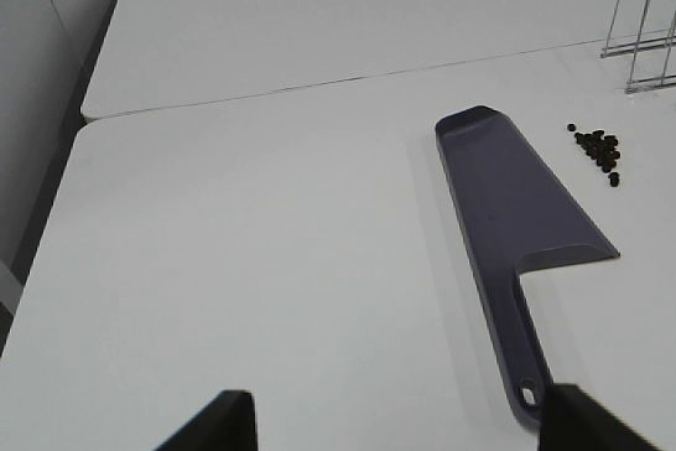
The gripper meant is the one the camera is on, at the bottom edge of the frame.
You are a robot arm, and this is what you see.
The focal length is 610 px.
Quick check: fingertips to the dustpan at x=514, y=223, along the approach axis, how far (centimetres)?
36.2
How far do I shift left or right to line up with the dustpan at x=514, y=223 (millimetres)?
101 to the right
